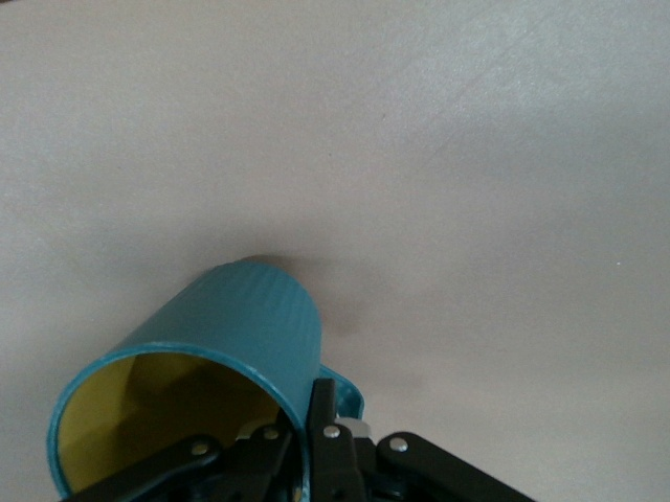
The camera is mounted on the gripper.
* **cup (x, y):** [243, 323]
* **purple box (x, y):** No purple box in view.
